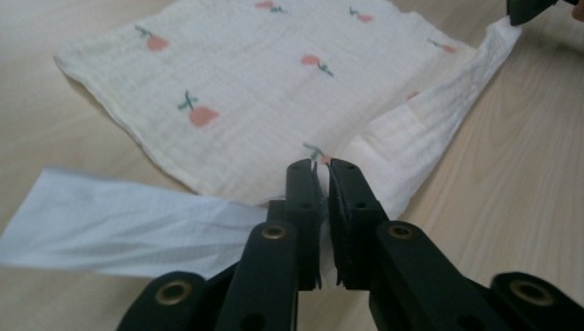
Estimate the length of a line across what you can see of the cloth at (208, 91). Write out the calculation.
True size ~ 26.6 cm
Edge pixels: (71, 78), (463, 116)
Size in pixels = sqrt((463 - 71)**2 + (116 - 78)**2) = 394 px
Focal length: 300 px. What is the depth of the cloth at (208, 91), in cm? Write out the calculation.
Distance from the camera = focal length * true size / size in pixels = 300 * 26.6 / 394 = 20.3 cm
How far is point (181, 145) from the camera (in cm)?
16.8
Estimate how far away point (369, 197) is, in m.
0.084
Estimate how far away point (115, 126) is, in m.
0.167
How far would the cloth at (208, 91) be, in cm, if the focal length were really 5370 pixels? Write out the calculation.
Distance from the camera = focal length * true size / size in pixels = 5370 * 26.6 / 394 = 362.5 cm
